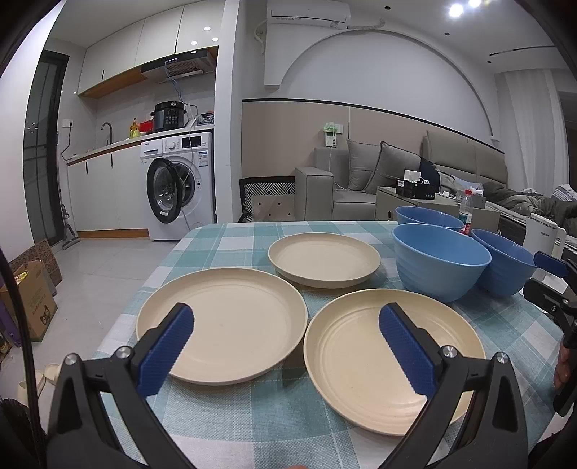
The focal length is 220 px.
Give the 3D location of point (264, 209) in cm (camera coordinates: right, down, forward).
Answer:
(-23.2, -30.7, 219.7)

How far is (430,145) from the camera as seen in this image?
1.873 meters

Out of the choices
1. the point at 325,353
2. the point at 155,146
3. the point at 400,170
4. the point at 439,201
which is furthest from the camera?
the point at 400,170

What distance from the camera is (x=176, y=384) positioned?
156 mm

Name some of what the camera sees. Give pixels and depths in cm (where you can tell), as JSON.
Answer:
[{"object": "washing machine", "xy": [180, 184], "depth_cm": 129.2}, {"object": "white kettle", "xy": [541, 235]}, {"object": "checked tablecloth", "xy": [252, 408], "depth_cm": 14.6}]

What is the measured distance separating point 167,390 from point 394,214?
1.121 meters

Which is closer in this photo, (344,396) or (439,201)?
(344,396)

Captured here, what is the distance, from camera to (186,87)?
1718 millimetres

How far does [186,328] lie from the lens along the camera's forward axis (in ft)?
0.319

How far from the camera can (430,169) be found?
4.881ft

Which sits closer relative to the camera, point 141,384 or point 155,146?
point 141,384

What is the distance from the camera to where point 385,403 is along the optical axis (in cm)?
13.6

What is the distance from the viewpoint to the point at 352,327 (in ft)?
0.760

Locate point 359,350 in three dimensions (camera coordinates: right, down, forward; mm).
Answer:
(75, 115, 200)

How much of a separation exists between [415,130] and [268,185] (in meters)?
1.753

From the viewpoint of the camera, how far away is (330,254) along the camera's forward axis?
1.410 ft

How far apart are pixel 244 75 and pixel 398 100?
163.0cm

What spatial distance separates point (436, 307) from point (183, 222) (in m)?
1.723
